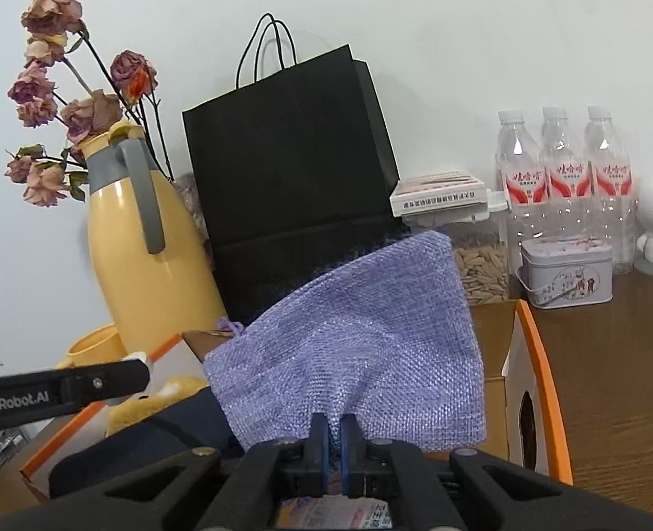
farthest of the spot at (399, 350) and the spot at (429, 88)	The spot at (429, 88)
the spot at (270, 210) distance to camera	488 millimeters
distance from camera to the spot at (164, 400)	268 millimeters
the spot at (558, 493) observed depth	57 millimeters
